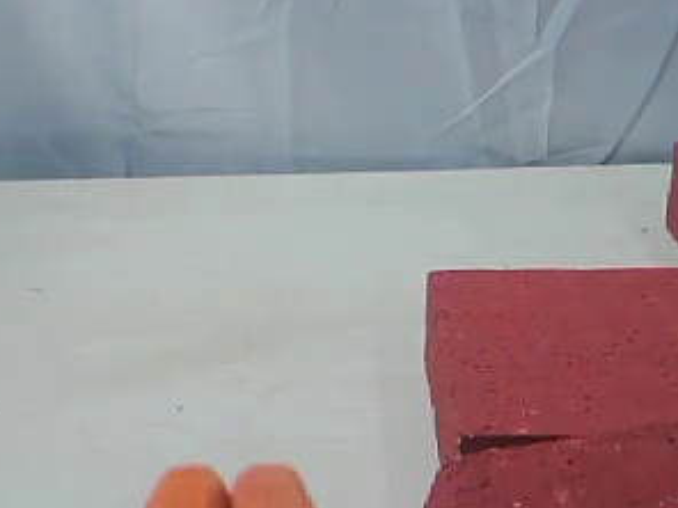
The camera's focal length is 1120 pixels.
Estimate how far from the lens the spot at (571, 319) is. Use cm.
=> approx. 45.1 centimetres
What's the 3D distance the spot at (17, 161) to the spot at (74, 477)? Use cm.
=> approx. 36.9 centimetres
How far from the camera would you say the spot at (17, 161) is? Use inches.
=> approx. 29.7 inches
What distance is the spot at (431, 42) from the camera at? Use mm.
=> approx. 729 millimetres
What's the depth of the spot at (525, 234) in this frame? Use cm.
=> approx. 63.0 centimetres
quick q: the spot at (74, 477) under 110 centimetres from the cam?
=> yes
